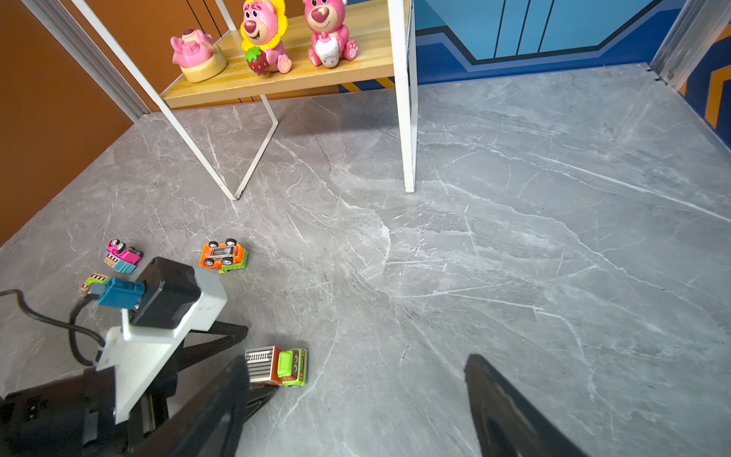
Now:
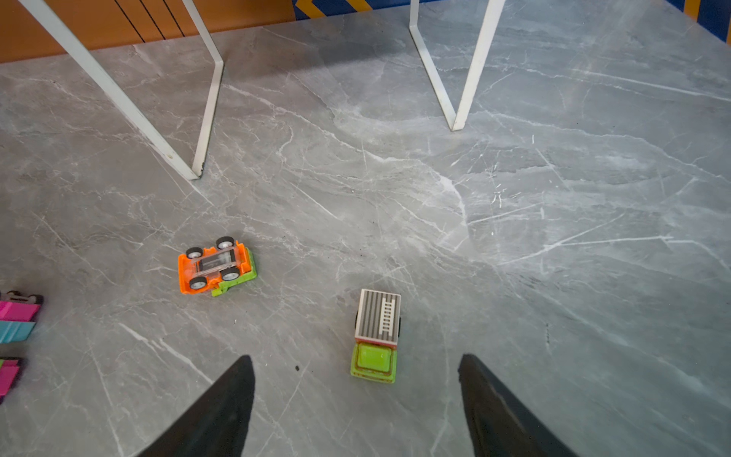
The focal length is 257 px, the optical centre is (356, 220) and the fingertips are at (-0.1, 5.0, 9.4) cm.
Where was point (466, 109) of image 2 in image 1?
[411, 179]
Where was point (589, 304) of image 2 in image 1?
[446, 341]
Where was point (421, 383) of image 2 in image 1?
[310, 358]
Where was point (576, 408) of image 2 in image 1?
[400, 406]
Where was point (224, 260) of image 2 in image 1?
[226, 252]
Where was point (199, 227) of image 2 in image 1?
[226, 230]
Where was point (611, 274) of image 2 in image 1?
[475, 324]
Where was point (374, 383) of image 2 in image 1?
[280, 351]
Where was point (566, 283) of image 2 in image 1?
[436, 322]
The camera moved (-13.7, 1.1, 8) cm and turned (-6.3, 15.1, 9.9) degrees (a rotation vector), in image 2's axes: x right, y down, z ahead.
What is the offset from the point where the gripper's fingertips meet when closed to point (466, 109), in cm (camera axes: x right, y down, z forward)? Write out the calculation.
Match in image 1: (411, 179)
Lens distortion: small
Corrected for the turn = (411, 179) rotated by (6.3, -15.1, -9.9) degrees = (333, 147)
Disparity in x = 333 - 466 = -133 px
Pixels from centre = 333 - 356 = -23 px
Depth = (focal length · move right - pixels from centre · move ahead) / disparity = (257 · (-13.7) - (-23) · 8) / (-133) = (-3520.9 - (-184)) / (-133) = -3336.9 / (-133) = 25.1 cm
Right of the camera ≈ 10.8 cm
Down from the camera ≈ -10.1 cm
From the fingertips = (right, down, depth) - fingertips = (10.8, -10.1, 25.1) - (-0.1, 5.0, 9.4) = (10.9, -15.1, 15.7) cm
Is that point where the fingertips would close? no
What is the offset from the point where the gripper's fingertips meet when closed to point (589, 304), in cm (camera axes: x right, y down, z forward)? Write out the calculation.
Match in image 1: (446, 341)
Lens distortion: small
Corrected for the turn = (446, 341) rotated by (6.3, -15.1, -9.9) degrees = (388, 292)
Disparity in x = 388 - 589 = -201 px
Pixels from centre = 388 - 356 = 32 px
Depth = (focal length · move right - pixels from centre · move ahead) / disparity = (257 · (-13.7) - 32 · 8) / (-201) = (-3520.9 - 256) / (-201) = -3776.9 / (-201) = 18.8 cm
Right of the camera ≈ 17.1 cm
Down from the camera ≈ 5.7 cm
From the fingertips = (right, down, depth) - fingertips = (17.1, 5.7, 18.8) - (-0.1, 5.0, 9.4) = (17.2, 0.7, 9.4) cm
Is that point where the fingertips would close? no
